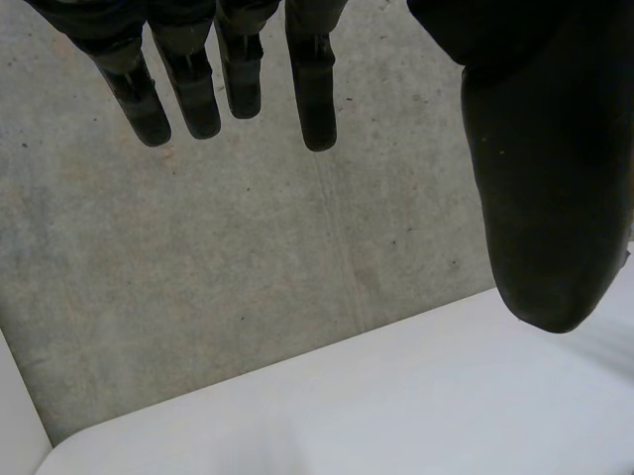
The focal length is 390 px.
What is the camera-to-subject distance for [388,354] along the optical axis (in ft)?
2.10

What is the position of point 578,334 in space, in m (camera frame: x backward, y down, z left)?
(-0.557, 0.136, -0.376)

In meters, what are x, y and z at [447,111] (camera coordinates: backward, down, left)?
(-0.725, -0.243, -0.242)

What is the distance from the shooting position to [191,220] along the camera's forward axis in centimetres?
65.3

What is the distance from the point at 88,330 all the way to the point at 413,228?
1.961ft

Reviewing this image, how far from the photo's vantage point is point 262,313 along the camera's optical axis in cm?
70.0

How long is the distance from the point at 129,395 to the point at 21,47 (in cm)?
57.6

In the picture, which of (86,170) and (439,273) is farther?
(439,273)

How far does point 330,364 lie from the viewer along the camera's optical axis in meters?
0.66

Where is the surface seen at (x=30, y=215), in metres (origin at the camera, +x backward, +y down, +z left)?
(-0.602, -0.040, 0.450)

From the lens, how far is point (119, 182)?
622mm

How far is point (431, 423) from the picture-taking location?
0.46m

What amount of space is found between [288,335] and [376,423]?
10.67 inches

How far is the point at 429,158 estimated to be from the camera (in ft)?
2.39

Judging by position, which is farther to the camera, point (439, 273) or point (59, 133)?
point (439, 273)

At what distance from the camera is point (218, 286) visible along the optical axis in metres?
0.68

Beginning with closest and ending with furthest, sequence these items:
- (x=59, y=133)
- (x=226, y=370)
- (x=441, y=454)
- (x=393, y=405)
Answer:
(x=441, y=454) → (x=393, y=405) → (x=59, y=133) → (x=226, y=370)

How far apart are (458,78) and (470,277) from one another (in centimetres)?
38.5

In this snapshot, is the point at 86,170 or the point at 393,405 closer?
the point at 393,405

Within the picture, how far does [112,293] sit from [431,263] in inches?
22.70

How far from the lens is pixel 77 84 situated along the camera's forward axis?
23.31 inches

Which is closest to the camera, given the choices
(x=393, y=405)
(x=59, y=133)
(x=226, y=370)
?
(x=393, y=405)

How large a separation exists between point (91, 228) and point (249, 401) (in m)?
0.38
